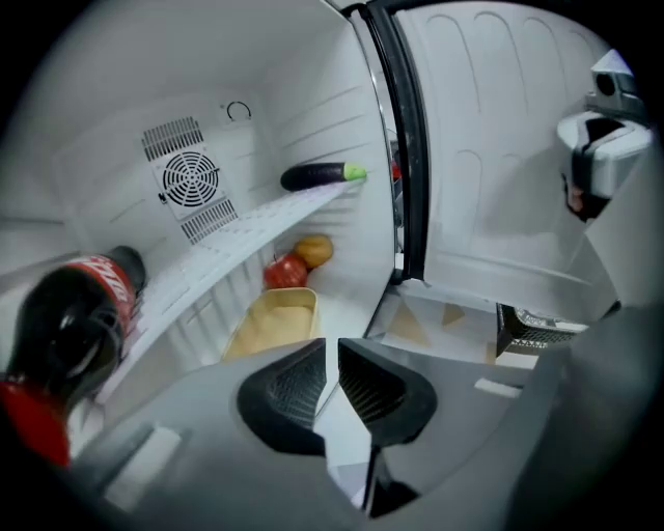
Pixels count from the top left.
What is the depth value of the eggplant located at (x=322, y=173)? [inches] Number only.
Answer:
8.9
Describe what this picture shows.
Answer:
A gripper's wide-angle camera looks into an open white refrigerator holding a few food items and a bottle.
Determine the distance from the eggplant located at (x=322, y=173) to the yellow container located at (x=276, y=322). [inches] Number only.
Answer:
10.0
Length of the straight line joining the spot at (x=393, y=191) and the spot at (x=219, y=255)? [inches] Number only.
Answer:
9.4
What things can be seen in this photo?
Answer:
An eggplant, a dark bottle with a red cap, two round fruits, a yellow tray, a white shelf and gripper fingers are in view.
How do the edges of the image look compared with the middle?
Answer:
Dark and curved, with black corners
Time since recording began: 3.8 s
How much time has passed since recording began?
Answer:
3.8 seconds
